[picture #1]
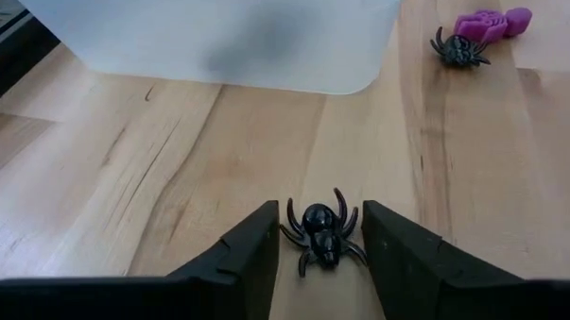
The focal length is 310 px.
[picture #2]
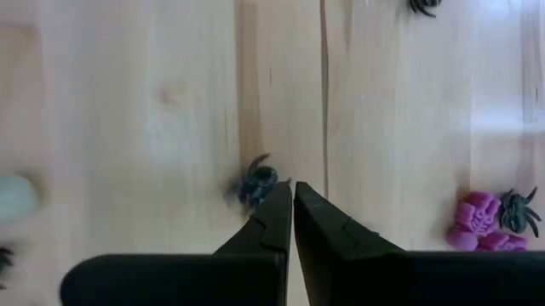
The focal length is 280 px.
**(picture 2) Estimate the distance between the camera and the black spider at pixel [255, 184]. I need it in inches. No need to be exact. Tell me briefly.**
Looks like 5 inches.

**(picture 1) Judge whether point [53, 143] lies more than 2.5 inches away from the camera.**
Yes.

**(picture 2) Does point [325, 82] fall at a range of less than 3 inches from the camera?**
No.

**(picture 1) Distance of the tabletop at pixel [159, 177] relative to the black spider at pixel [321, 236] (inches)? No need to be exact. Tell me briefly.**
3 inches

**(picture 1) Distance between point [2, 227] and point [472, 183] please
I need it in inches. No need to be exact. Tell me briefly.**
7 inches

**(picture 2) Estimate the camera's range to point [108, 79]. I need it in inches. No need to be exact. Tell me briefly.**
Close to 5 inches.

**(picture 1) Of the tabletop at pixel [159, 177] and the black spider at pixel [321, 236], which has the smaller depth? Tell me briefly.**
The black spider, by the look of it.

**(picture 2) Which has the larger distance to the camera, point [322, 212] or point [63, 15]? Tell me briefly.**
Point [63, 15] is farther.

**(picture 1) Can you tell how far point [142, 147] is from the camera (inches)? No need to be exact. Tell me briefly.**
That's 6 inches.

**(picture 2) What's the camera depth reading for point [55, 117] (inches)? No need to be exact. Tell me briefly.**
The depth is 5 inches.

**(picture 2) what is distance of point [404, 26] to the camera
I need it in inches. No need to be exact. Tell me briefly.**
6 inches, roughly.

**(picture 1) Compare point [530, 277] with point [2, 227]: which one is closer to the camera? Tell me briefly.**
Point [530, 277] is in front.

